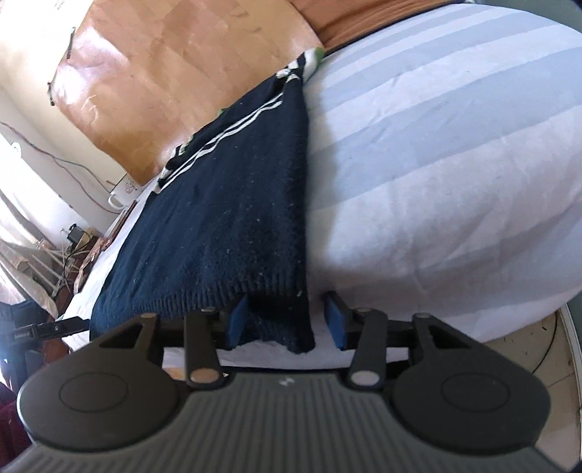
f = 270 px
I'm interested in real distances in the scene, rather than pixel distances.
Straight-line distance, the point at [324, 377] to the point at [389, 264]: 0.075 m.
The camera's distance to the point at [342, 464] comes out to 0.033 m.
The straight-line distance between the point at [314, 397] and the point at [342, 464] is 0.018 m.
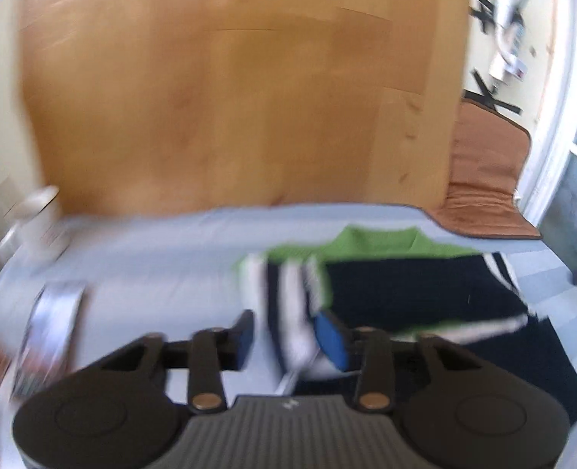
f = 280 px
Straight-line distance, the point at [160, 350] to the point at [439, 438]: 0.082 m.
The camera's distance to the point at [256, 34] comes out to 0.305 m.
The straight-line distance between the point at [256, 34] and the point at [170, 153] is 0.202 m.
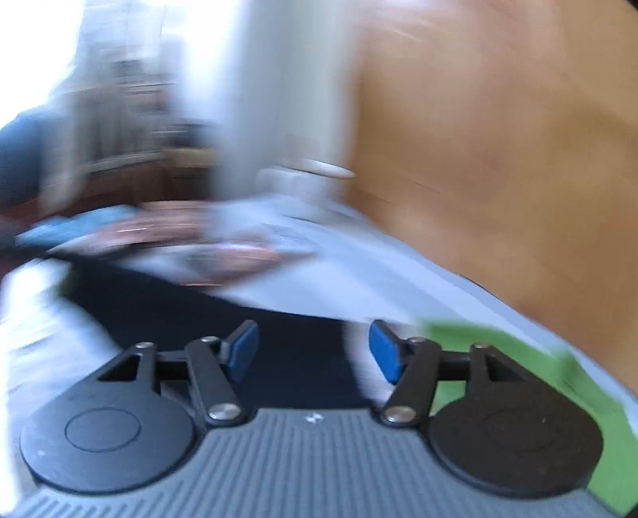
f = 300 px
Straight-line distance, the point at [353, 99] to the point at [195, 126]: 0.347 m.
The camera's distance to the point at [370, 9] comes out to 0.369 m.
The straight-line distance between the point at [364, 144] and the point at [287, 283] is 0.275 m.
